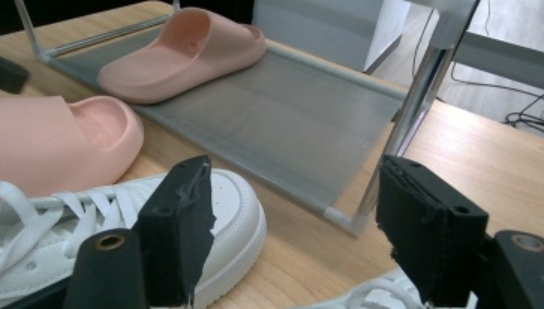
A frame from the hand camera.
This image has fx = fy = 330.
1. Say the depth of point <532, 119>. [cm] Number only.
173.9
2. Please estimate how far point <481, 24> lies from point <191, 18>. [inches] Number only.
110.9
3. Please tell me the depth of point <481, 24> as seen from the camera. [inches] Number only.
99.2
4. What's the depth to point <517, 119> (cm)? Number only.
173.0
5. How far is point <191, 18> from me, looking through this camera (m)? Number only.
0.440
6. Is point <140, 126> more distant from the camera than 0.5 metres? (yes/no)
no
